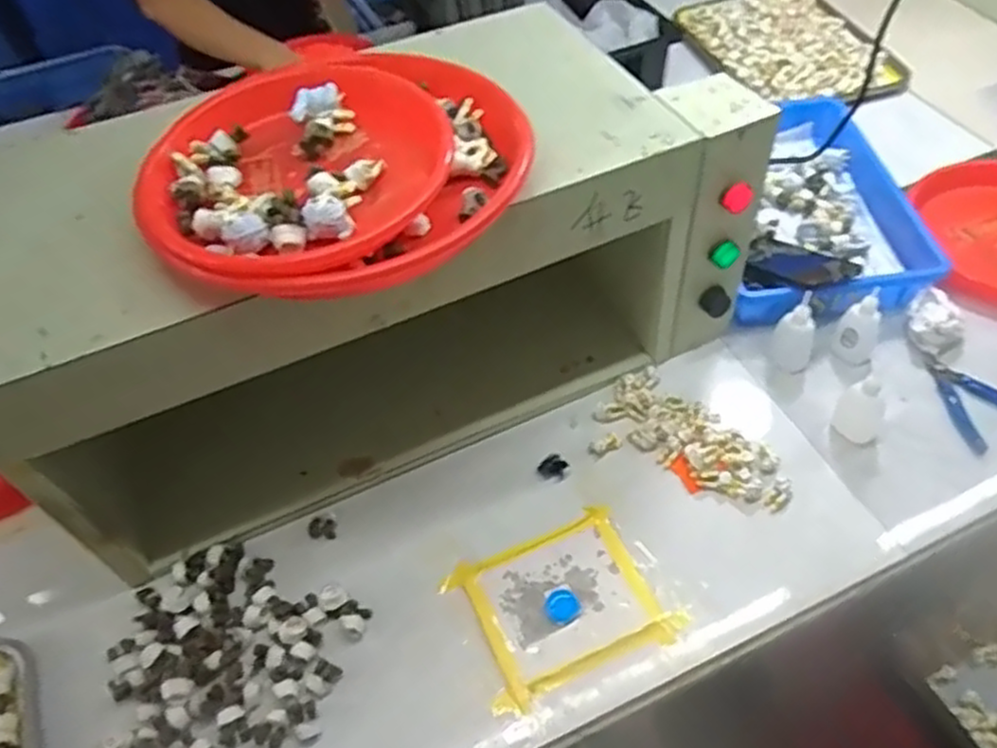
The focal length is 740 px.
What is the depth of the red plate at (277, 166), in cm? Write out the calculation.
Edges: (140, 233), (444, 116)
Actual span ≈ 24.0 cm
Span in the image = √((444 - 140)² + (233 - 116)²) = 326 px
Distance from the camera = focal length × actual span / span in the image = 740 × 24.0 / 326 = 54.5 cm
